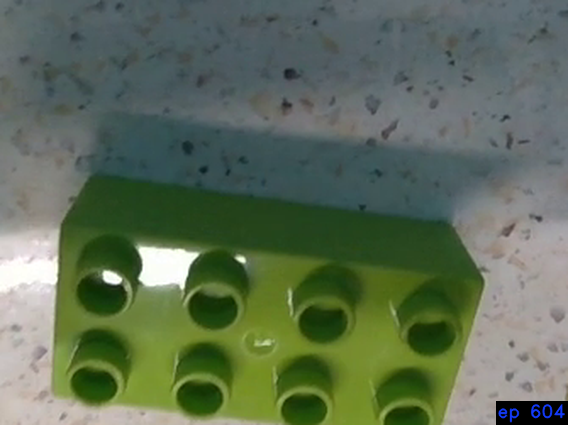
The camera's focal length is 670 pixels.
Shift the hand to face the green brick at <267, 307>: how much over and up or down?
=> 0.0 cm left, then 0.5 cm up
